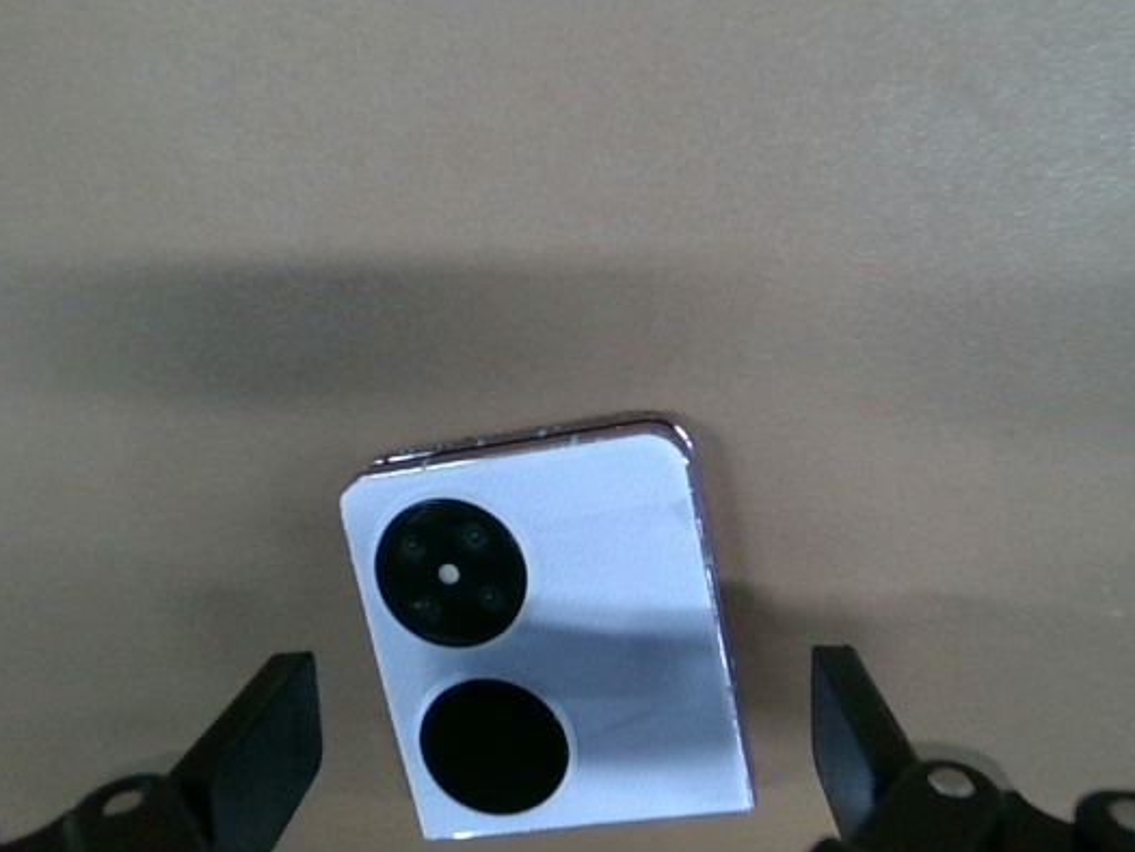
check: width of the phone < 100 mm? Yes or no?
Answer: Yes.
